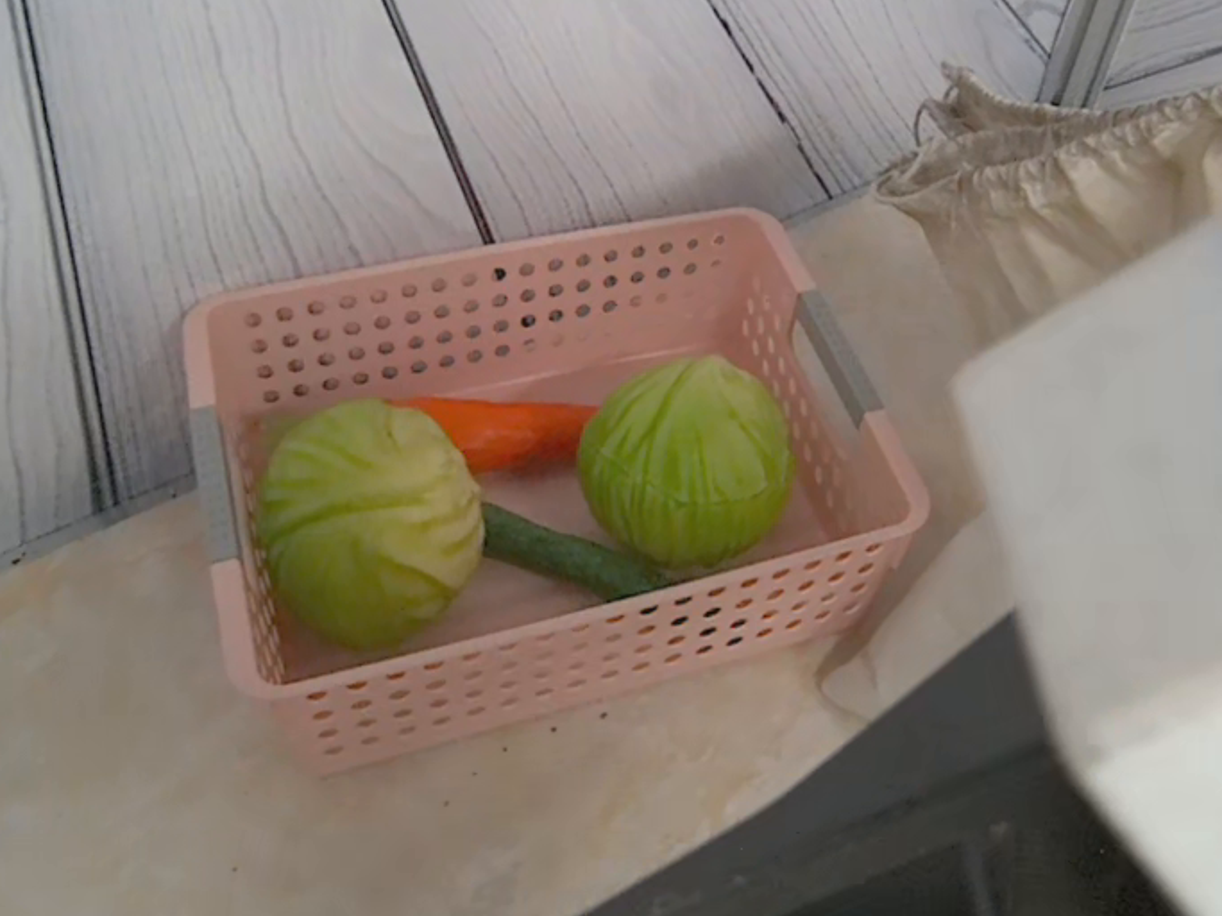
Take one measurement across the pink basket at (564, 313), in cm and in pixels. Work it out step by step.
Actual size: about 21.0 cm
Edges: (513, 242), (596, 698)
Size in pixels = sqrt((596 - 513)^2 + (698 - 242)^2) = 463 px
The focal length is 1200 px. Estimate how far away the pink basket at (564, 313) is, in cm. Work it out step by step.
Depth = focal length * actual size / size in pixels = 1200 * 21.0 / 463 = 54.4 cm
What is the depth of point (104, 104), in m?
0.48
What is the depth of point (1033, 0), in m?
0.77
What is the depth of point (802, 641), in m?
0.55
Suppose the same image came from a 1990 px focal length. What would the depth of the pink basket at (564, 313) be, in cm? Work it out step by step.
Depth = focal length * actual size / size in pixels = 1990 * 21.0 / 463 = 90.3 cm
